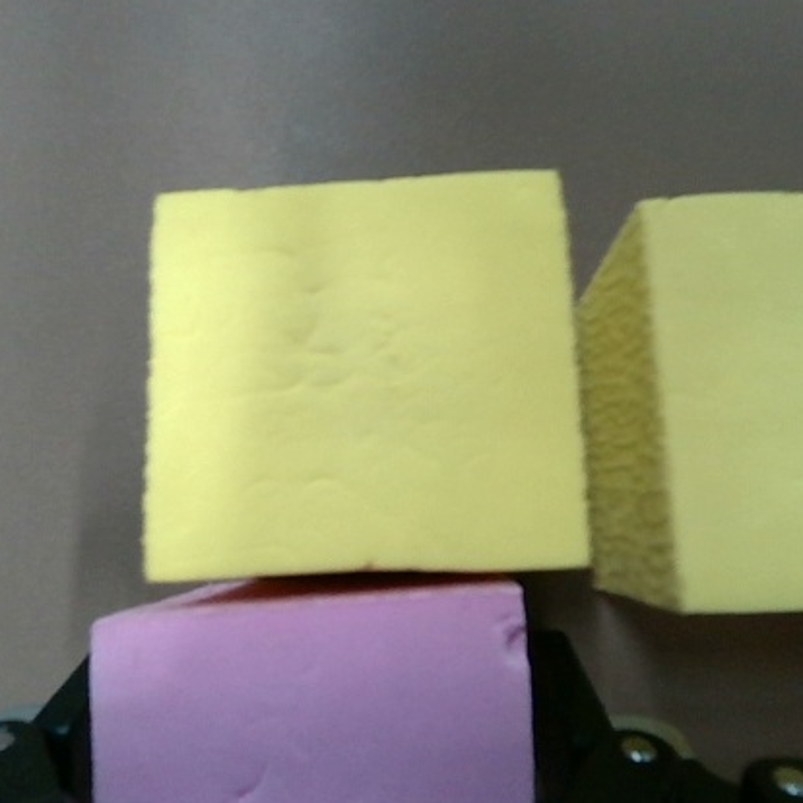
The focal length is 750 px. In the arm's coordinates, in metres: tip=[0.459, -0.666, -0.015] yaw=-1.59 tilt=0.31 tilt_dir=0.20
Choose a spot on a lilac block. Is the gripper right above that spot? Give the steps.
Lilac block: at (346, 710)
Where the gripper would land: (337, 678)
Gap right in the image ≈ 0.010 m
Gap up in the image ≈ 0.004 m
Image right, in the arm's axes = (cos(yaw), sin(yaw)) = (cos(-1.59), sin(-1.59)) = (-0.019, -1.000)
Image up, in the arm's axes = (-sin(yaw), cos(yaw)) = (1.000, -0.019)
Move = gap right × image right + gap up × image up = 0.010 × (-0.019, -1.000) + 0.004 × (1.000, -0.019) = (0.004, -0.010) m
Target = tip + move = (0.459, -0.666) + (0.004, -0.010) = (0.463, -0.676) m
Distance to move = √(0.004² + (-0.010)²) = 0.011 m
Lined up (within 0.02 m)? 0.011 < 0.02, so yes
